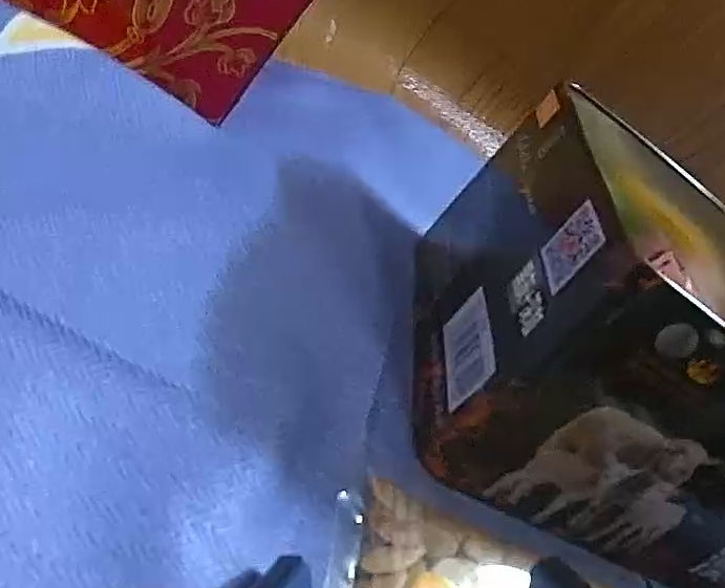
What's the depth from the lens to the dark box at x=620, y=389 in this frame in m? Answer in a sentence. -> From the viewpoint of this photo, the dark box at x=620, y=389 is 0.177 metres away.
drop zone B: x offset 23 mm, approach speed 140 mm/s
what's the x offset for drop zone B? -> 23 mm
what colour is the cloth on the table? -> blue
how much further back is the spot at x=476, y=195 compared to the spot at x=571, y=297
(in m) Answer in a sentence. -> The range offset of the spot at x=476, y=195 beyond the spot at x=571, y=297 is 0.082 metres.
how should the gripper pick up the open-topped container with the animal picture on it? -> Grip it gently by opposite sides and keep it upright so nothing inside spills out.
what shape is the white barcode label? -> rectangular
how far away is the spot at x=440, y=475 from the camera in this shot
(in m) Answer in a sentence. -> Looking through the camera, the spot at x=440, y=475 is about 0.197 metres away.
